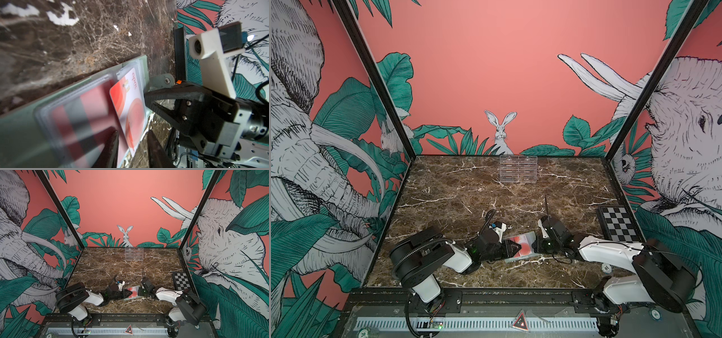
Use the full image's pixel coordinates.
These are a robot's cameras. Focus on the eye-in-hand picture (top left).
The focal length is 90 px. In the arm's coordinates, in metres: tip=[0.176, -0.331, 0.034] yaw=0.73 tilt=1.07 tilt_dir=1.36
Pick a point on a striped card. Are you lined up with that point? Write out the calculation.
Striped card: pixel (75, 116)
Going straight down, the gripper lands at: (121, 132)
Offset right in the picture ≈ -0.045 m
Offset up in the picture ≈ 0.025 m
Picture right, in the arm's axes = (cos(yaw), sin(yaw)) = (cos(0.73), sin(0.73)) = (0.745, 0.667)
Picture up, in the arm's axes = (-sin(yaw), cos(yaw)) = (-0.667, 0.745)
Move = offset right * picture right + offset up * picture up = -0.045 * (0.745, 0.667) + 0.025 * (-0.667, 0.745) = (-0.050, -0.011) m
Goal = tip + move = (0.176, -0.331) + (-0.050, -0.011) = (0.126, -0.342) m
Distance to move = sqrt((-0.050)^2 + (-0.011)^2) = 0.051 m
Lined up (within 0.02 m)? 0.051 >= 0.02, so no
